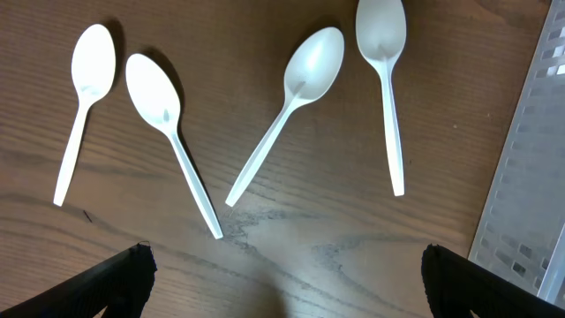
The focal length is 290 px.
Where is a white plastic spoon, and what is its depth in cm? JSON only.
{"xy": [314, 64], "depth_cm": 22.0}
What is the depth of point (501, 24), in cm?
21.8
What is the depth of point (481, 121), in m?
0.230
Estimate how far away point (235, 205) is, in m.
0.254
